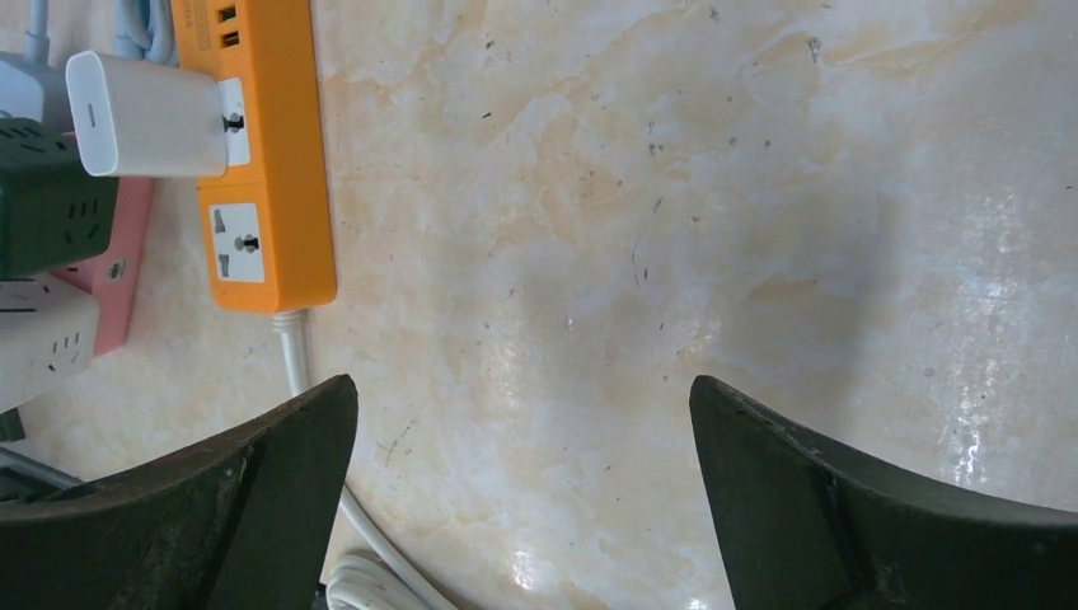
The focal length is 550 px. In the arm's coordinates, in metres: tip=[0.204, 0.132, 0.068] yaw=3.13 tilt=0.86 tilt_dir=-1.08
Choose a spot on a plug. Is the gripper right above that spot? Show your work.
Plug: pixel (57, 203)
Spot straight below the gripper: (603, 346)
Offset right in the picture ≈ -0.246 m
Offset up in the picture ≈ 0.053 m
Picture right, in the arm's axes = (cos(yaw), sin(yaw)) = (cos(3.13), sin(3.13)) = (-1.000, 0.012)
Picture up, in the arm's axes = (-sin(yaw), cos(yaw)) = (-0.012, -1.000)
Move = offset right · picture right + offset up · picture up = -0.246 · (-1.000, 0.012) + 0.053 · (-0.012, -1.000) = (0.245, -0.056) m
Target = tip + move = (0.204, 0.132) + (0.245, -0.056) = (0.449, 0.076) m
Length of the move = √(0.245² + (-0.056)²) = 0.251 m
Lined up (within 0.02 m)? 0.251 ≥ 0.02, so no
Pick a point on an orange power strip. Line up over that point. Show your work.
Orange power strip: pixel (244, 41)
Spot straight below the gripper: (603, 346)
Offset right in the picture ≈ -0.139 m
Offset up in the picture ≈ 0.115 m
Picture right, in the arm's axes = (cos(yaw), sin(yaw)) = (cos(3.13), sin(3.13)) = (-1.000, 0.012)
Picture up, in the arm's axes = (-sin(yaw), cos(yaw)) = (-0.012, -1.000)
Move = offset right · picture right + offset up · picture up = -0.139 · (-1.000, 0.012) + 0.115 · (-0.012, -1.000) = (0.138, -0.117) m
Target = tip + move = (0.204, 0.132) + (0.138, -0.117) = (0.342, 0.015) m
Length of the move = √(0.138² + (-0.117)²) = 0.181 m
Already lined up (within 0.02 m)? 0.181 ≥ 0.02, so no
